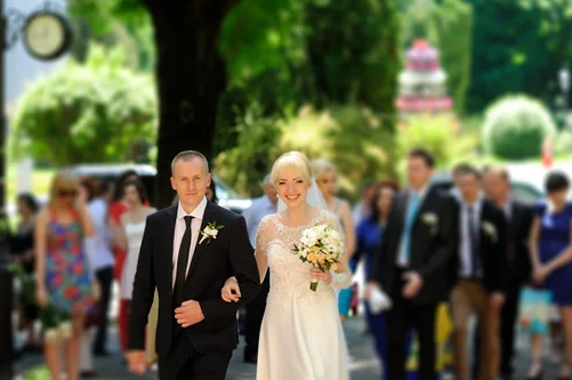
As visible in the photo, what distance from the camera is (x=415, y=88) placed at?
235 feet

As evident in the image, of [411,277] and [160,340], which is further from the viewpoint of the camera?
[411,277]

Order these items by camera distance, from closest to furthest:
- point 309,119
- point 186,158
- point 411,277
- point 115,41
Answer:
point 186,158 → point 411,277 → point 309,119 → point 115,41

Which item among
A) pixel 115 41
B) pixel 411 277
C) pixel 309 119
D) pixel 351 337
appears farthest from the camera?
pixel 115 41

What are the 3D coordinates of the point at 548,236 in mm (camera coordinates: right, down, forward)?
(2509, 447, 11592)

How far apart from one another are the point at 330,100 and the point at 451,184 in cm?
1193

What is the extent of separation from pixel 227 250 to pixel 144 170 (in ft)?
6.73

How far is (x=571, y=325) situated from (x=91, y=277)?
4.55 metres

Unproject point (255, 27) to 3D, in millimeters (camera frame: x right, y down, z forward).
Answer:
(-484, -2544, 19091)

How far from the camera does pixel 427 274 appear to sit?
9.28m

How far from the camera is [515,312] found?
38.3 ft

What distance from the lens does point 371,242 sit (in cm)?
1166

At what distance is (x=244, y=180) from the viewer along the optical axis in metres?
6.53

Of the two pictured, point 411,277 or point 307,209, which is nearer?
point 307,209

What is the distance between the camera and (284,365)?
16.5 feet

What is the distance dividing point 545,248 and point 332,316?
22.5 ft

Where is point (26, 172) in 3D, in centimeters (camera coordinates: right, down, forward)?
(-820, -54, 3855)

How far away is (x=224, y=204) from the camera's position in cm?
570

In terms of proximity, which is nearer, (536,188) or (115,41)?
(536,188)

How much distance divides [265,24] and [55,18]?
3.50 metres

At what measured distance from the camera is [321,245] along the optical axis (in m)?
4.84

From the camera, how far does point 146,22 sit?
20642mm

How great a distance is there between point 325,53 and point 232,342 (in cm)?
2473
